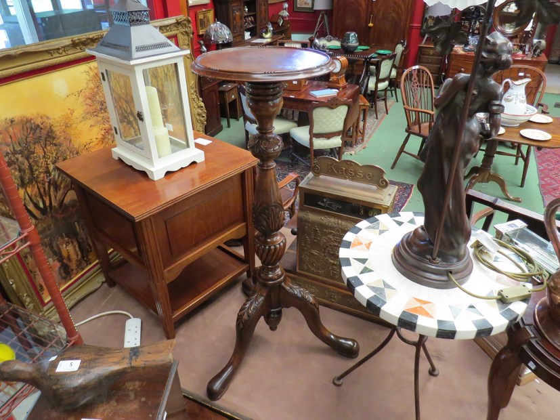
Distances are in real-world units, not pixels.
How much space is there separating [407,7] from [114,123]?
591 cm

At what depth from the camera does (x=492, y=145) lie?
3145mm

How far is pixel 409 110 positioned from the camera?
3.43 m

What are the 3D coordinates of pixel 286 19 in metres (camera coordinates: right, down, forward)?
(0.11, -3.11, 6.20)

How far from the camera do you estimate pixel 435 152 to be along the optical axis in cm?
106

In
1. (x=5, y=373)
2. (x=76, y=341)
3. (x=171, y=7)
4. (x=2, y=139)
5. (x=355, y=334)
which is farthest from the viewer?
(x=171, y=7)

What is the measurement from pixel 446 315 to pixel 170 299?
53.8 inches

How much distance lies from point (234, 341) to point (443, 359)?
1.00 metres

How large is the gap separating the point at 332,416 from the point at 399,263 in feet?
2.57

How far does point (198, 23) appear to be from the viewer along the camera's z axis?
4070 millimetres

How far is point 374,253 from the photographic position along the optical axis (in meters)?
1.27

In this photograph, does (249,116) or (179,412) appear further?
(249,116)

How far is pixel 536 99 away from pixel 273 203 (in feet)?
12.7

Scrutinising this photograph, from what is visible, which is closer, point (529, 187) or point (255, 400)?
point (255, 400)

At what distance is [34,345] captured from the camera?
143 centimetres

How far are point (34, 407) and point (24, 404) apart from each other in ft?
1.84

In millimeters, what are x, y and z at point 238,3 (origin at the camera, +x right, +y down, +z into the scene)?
(-503, -2476, 4539)

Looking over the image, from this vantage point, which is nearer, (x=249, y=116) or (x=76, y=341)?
(x=76, y=341)

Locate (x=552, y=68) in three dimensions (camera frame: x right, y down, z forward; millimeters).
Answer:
(5481, -2836, 7617)

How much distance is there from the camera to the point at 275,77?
107 centimetres

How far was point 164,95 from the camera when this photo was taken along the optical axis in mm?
1628

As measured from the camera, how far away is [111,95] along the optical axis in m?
1.65

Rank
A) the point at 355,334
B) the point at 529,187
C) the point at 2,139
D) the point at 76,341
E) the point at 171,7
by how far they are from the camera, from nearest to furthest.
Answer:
the point at 76,341 → the point at 2,139 → the point at 355,334 → the point at 171,7 → the point at 529,187
